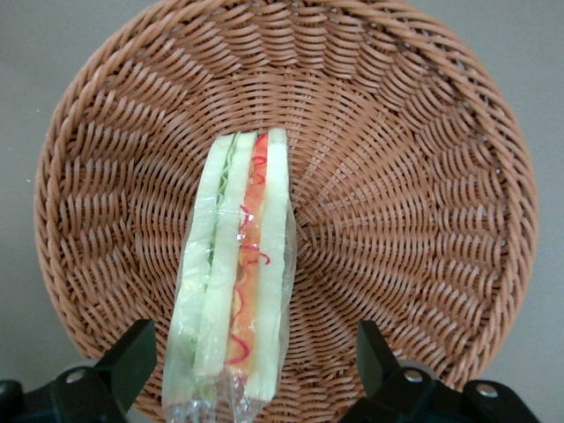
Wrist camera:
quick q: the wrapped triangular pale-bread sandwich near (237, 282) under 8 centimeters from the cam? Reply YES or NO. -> NO.
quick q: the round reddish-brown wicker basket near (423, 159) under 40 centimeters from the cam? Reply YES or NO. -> YES.
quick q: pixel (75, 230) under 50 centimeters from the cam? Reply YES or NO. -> YES.
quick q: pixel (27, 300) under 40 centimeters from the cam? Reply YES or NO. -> YES.
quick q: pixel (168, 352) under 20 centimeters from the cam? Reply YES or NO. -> YES.
